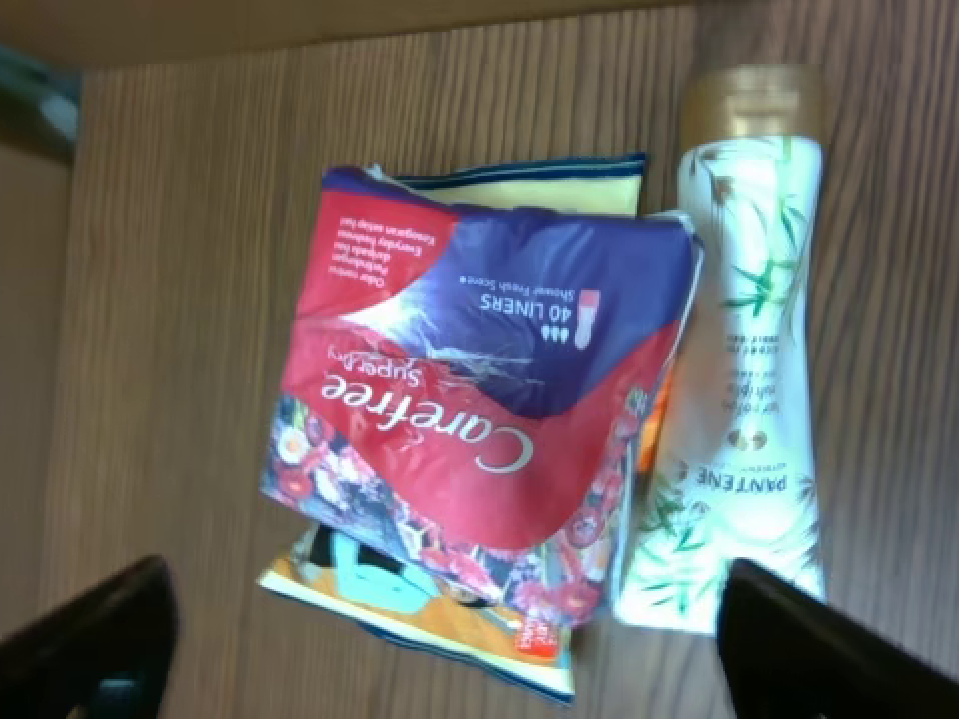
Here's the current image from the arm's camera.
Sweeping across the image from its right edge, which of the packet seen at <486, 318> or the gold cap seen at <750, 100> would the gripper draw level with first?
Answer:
The gold cap
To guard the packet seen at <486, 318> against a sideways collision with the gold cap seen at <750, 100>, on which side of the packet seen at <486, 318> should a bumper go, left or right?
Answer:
Right
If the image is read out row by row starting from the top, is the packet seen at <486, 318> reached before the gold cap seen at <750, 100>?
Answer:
No
